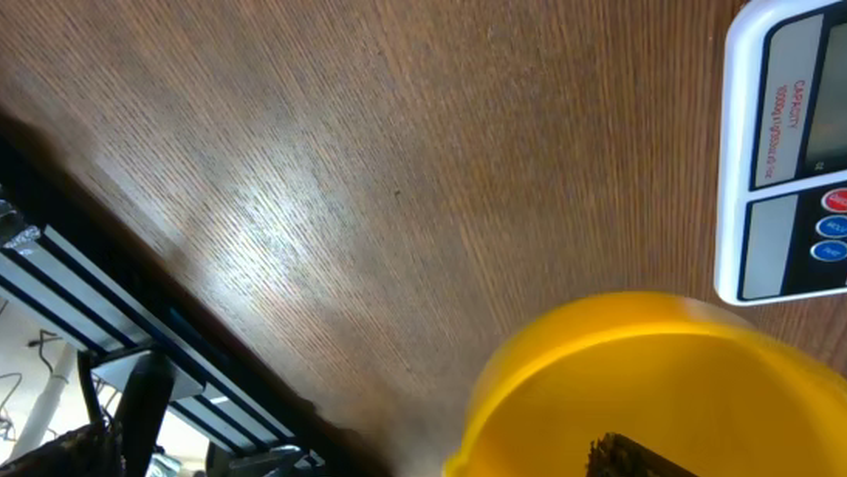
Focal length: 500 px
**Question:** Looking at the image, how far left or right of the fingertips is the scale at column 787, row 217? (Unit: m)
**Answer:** 0.174 m right

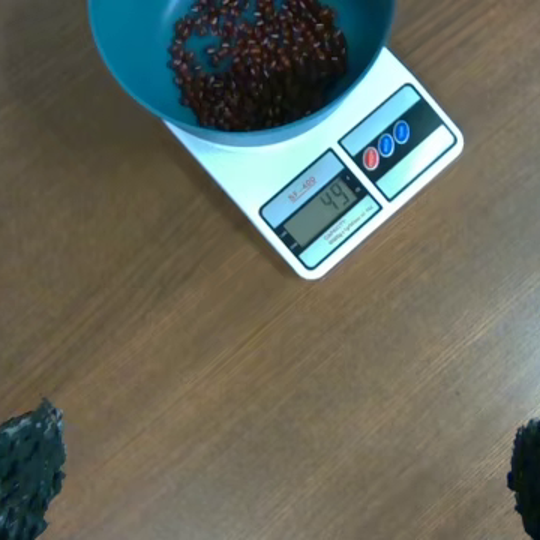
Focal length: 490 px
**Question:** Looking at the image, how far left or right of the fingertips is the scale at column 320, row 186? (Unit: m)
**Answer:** 0.016 m right

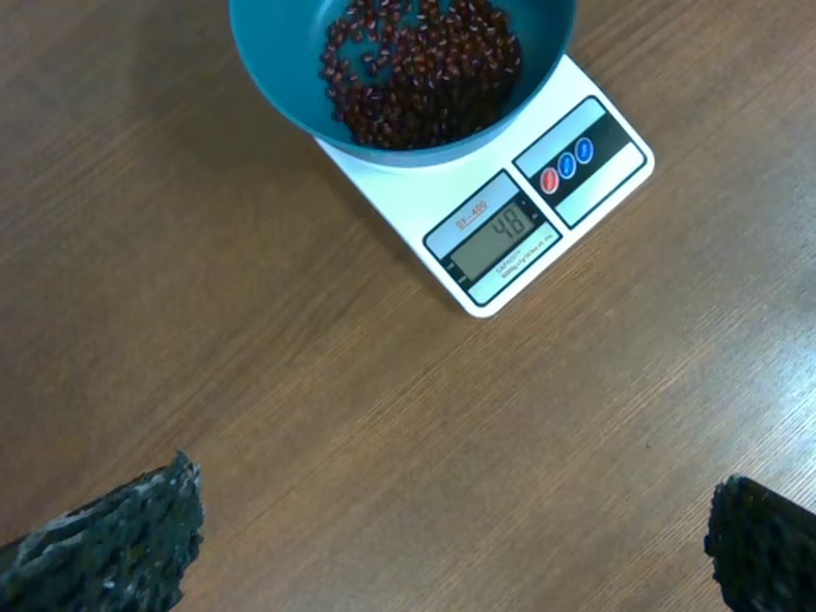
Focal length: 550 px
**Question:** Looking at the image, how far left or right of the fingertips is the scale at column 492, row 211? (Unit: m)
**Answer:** 0.016 m right

